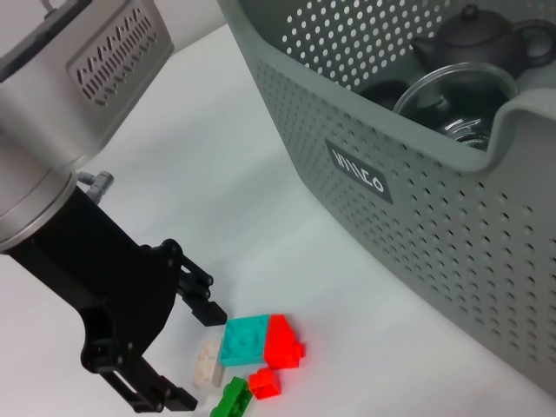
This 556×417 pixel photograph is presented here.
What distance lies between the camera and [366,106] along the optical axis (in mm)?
223

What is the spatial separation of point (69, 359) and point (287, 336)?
0.600 feet

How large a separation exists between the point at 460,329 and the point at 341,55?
244 mm

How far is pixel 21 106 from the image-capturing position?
18.3 centimetres

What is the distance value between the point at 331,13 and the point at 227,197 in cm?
17.6

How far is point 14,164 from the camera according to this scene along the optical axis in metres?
0.20

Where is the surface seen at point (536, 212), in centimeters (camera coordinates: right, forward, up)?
(8.4, 17.5, 0.0)

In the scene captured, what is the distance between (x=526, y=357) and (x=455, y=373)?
5.0cm

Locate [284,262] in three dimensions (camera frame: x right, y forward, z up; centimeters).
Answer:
(0.1, 39.0, -3.9)

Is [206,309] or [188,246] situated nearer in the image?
[206,309]

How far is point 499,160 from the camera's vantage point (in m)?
0.17

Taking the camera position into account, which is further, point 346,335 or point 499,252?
point 346,335

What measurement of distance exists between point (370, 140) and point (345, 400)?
0.15 m

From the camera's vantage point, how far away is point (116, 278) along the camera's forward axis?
10.21 inches

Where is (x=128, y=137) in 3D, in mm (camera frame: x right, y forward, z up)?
(-180, 612, 85)

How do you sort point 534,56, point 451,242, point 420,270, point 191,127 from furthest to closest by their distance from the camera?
point 191,127
point 534,56
point 420,270
point 451,242

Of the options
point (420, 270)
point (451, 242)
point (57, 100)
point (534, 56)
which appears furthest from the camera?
point (534, 56)

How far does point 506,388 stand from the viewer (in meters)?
0.28

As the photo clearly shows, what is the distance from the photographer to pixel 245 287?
0.39 metres

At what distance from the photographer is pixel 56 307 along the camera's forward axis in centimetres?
44.9

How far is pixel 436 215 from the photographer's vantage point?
0.764 ft

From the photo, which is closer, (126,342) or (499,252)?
(499,252)

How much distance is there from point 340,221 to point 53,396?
24.2cm
